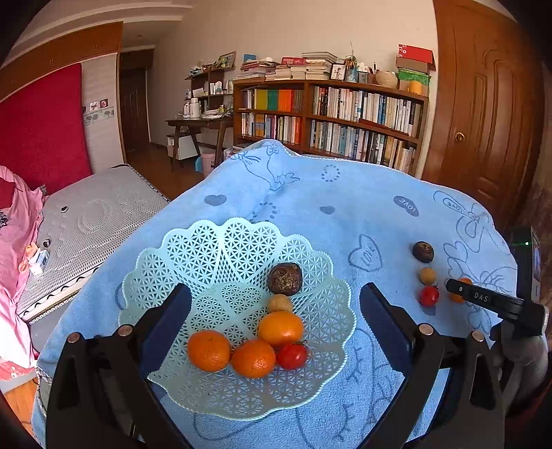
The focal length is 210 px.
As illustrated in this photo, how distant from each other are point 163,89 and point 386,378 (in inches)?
191.89

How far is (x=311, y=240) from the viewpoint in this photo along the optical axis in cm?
32.3

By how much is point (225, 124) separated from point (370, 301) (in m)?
2.10

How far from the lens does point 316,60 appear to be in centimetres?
108.5

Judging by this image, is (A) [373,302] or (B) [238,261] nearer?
(A) [373,302]

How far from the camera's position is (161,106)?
3485mm

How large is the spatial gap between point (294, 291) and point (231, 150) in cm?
204.7

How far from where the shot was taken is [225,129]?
6.175 feet

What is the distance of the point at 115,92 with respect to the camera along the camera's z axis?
6.934 feet

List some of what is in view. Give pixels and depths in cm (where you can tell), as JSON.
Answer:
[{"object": "blue towel", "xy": [345, 193], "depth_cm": 45.5}, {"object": "bookshelf", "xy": [331, 117], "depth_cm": 129.8}, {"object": "pale green lattice basket", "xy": [214, 249], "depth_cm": 25.5}, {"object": "small tan fruit", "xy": [280, 303], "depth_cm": 20.8}, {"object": "wooden door", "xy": [483, 114]}, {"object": "dark brown fruit", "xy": [284, 279], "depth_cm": 22.4}]

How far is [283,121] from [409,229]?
1.51m

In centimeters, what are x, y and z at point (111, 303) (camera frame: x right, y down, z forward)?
(-17.2, 8.1, 16.5)

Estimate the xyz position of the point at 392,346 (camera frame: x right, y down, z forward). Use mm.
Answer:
(50, 51, 69)

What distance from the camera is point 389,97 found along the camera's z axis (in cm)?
97.5

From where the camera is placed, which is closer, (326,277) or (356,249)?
(326,277)

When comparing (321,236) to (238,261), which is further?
(321,236)

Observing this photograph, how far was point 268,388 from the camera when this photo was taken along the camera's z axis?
138 mm

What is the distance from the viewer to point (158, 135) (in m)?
3.97
